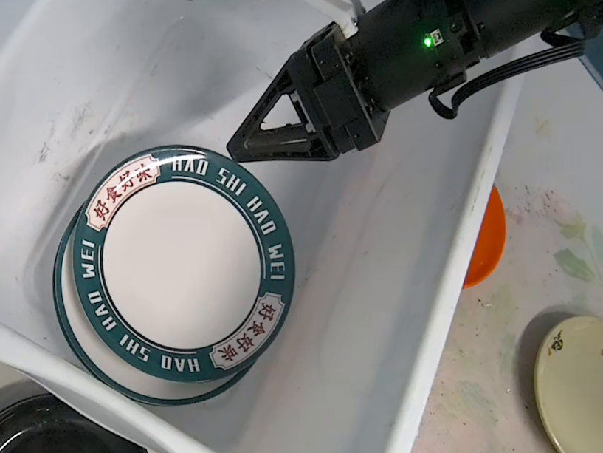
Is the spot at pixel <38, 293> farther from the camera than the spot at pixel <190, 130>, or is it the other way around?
It's the spot at pixel <190, 130>.
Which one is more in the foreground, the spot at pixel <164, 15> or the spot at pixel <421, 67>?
Closer: the spot at pixel <421, 67>
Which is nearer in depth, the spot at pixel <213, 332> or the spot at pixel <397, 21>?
the spot at pixel <397, 21>
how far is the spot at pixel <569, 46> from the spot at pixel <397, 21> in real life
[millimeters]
About 79 millimetres.
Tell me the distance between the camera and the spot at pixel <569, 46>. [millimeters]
310 millimetres or so.
